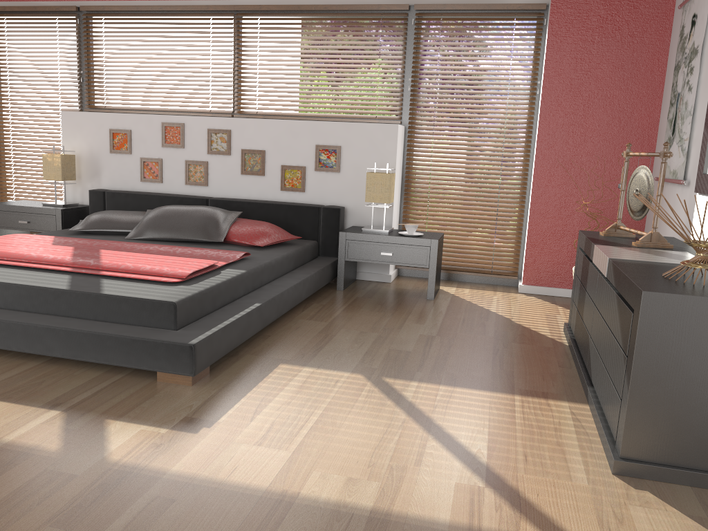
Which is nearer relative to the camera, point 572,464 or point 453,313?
point 572,464

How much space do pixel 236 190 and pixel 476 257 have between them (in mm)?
1992

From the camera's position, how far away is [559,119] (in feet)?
14.4

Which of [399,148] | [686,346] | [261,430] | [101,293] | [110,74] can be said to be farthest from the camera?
[110,74]

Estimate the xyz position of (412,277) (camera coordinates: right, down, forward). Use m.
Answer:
(0.48, 0.10, 4.99)

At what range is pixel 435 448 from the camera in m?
2.10

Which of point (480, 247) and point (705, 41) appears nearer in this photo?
point (705, 41)

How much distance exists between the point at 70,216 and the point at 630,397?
444 centimetres

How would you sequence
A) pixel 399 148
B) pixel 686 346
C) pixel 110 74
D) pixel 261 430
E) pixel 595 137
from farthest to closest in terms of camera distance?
pixel 110 74 > pixel 399 148 > pixel 595 137 > pixel 261 430 > pixel 686 346

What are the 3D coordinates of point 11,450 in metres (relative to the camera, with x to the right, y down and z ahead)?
(-1.08, 0.59, 1.94)

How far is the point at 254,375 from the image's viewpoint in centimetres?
269

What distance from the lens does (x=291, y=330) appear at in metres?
3.38

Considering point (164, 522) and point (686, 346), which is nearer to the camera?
point (164, 522)

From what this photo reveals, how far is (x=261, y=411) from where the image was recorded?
2.32 m

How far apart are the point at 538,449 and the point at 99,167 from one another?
173 inches

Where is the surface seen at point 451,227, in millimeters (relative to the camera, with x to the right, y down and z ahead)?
(771, -299, 4868)

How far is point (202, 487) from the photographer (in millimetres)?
1788

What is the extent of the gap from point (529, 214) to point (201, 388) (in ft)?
9.59

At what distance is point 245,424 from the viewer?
86.7 inches

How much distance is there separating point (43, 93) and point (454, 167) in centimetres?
373

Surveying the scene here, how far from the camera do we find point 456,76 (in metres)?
4.67

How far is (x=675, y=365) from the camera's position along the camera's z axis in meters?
1.90

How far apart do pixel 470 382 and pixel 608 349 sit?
64cm
